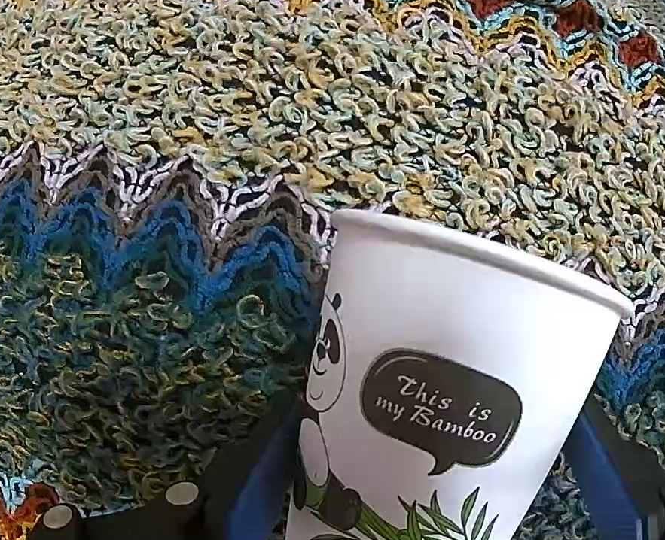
The camera is separated from pixel x=193, y=276 by 0.158 m.
The camera sees pixel x=165, y=458 at a depth of 0.146 m.
Comparing pixel x=375, y=28 with pixel x=388, y=289, the object at greater depth is pixel x=375, y=28.
Pixel x=563, y=410 has a depth from the camera of 0.080 m.
Measured in 3D, the distance from pixel x=388, y=289 to pixel x=165, y=458 is 0.115 m.
